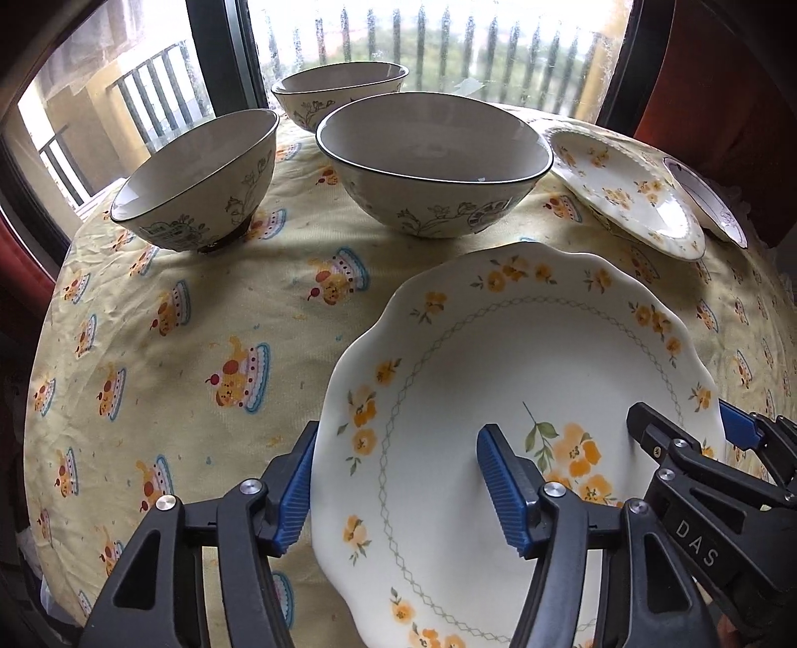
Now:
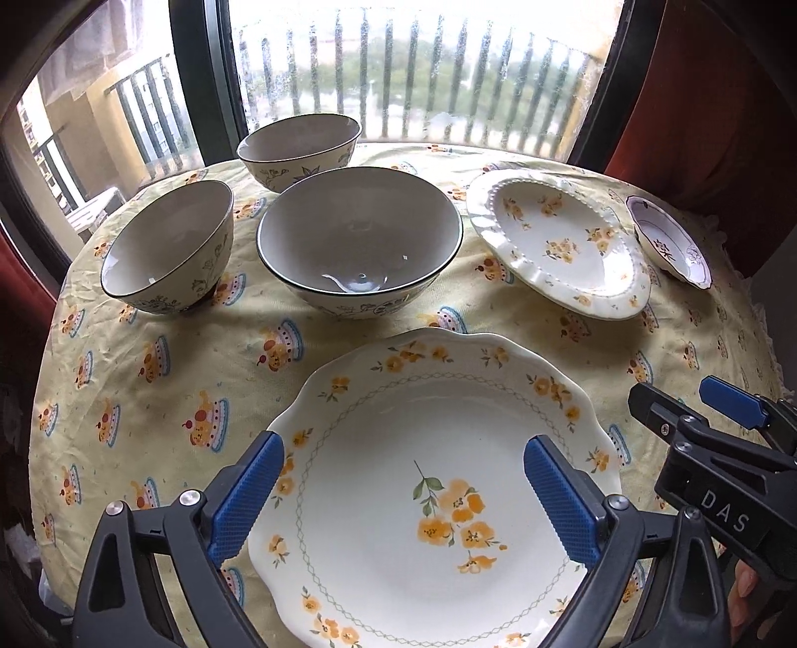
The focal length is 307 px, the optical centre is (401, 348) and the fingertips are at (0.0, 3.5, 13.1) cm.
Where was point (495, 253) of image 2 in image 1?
[565, 188]
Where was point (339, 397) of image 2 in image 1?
[434, 318]
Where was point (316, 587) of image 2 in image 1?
[408, 586]
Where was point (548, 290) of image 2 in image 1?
[625, 224]
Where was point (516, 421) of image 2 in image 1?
[622, 355]
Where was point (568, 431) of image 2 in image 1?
[670, 366]
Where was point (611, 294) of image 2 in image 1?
[675, 237]
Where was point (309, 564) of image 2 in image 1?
[398, 554]
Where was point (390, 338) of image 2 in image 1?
[489, 250]
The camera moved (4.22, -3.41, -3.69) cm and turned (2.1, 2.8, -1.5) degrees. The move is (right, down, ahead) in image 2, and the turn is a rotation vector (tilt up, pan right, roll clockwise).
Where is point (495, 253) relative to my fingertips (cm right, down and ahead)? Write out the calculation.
Same point in image 1: (565, 188)
Lens distortion: too large to triangulate
Estimated depth ~ 21.7 cm
Right of the camera ~ 7.1 cm
Down from the camera ~ -7.2 cm
From the fingertips = (right, down, depth) - fingertips = (7.1, -7.2, 21.7) - (0.0, 3.5, 13.1) = (7.1, -10.7, 8.6) cm
Would the fingertips close on that exact spot? no
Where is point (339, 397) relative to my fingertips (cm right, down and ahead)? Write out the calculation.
Same point in image 1: (434, 318)
Lens distortion: small
Without the rotation = (434, 318) rotated by (-2.1, -2.8, 1.5) degrees = (419, 330)
Shift in x = 419 - 339 = 80 px
Pixels from centre = 419 - 401 = 18 px
Depth = (focal length * move right - pixels from centre * move ahead) / shift = (307 * 4.22 - 18 * (-3.69)) / 80 = (1295.54 - (-66.42)) / 80 = 1361.96 / 80 = 17.0 cm
Right of the camera = (x - centre x) * depth / focal length = (339 - 401) * 17.0 / 307 = -3.4 cm
Down from the camera = (y - centre y) * depth / focal length = (397 - 348) * 17.0 / 307 = 2.7 cm
From the fingertips = (right, down, depth) - fingertips = (-3.4, 2.7, 17.0) - (0.0, 3.5, 13.1) = (-3.4, -0.8, 3.9) cm
Would the fingertips close on that exact spot? no
